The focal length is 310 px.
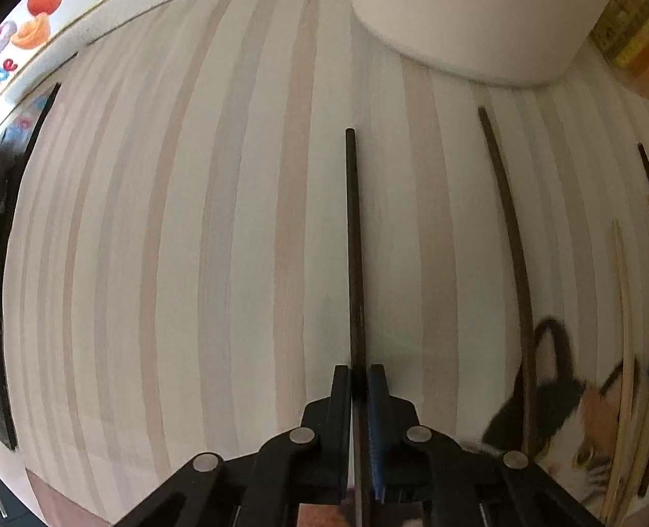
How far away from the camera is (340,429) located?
7.9cm

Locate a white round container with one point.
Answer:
(471, 14)

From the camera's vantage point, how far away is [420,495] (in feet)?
0.18

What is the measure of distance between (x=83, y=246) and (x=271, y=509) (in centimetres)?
19.7

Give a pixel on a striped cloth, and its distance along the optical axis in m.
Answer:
(176, 253), 0.150 m

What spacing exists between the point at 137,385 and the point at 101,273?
7.1 cm

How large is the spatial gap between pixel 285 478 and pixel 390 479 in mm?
25

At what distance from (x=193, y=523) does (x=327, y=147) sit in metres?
0.15

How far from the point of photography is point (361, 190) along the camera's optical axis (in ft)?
0.46

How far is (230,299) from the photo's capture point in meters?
0.14

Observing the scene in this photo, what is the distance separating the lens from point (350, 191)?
0.463ft

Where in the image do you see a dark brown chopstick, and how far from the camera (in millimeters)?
[355,253], 136 millimeters

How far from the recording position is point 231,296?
14.2 cm

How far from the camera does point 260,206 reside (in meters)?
0.15

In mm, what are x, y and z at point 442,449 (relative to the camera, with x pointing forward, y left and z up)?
(65, -29, -46)

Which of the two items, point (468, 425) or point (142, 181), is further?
point (142, 181)

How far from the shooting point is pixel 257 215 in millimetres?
147

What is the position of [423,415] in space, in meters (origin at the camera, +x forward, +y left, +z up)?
(0.118, -0.042, -0.065)
